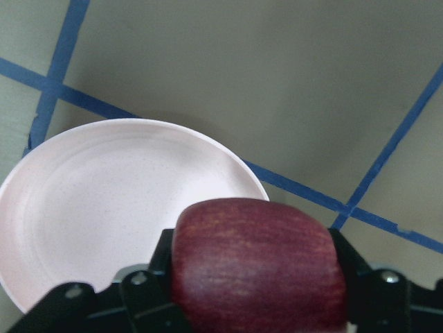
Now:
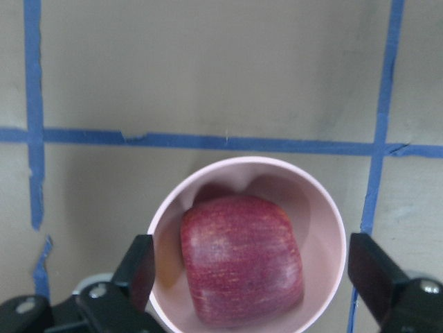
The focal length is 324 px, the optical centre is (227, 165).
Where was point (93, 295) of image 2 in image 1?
on the gripper
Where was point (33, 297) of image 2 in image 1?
on the gripper
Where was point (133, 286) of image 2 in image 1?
on the gripper
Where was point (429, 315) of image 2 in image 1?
on the gripper
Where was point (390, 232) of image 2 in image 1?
out of view
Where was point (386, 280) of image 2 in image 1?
on the gripper
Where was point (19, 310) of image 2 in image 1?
on the gripper
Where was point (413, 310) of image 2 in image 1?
on the gripper
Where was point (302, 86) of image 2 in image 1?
out of view
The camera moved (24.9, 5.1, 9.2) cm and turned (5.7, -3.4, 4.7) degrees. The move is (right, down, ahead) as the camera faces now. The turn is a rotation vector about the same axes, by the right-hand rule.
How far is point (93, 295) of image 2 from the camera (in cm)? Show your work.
Same point in image 1: it moves with the camera, so can't triangulate
Depth by eye ~ 9.7 cm
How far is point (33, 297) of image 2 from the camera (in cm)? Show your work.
Same point in image 1: it moves with the camera, so can't triangulate
Depth by eye ~ 9.9 cm
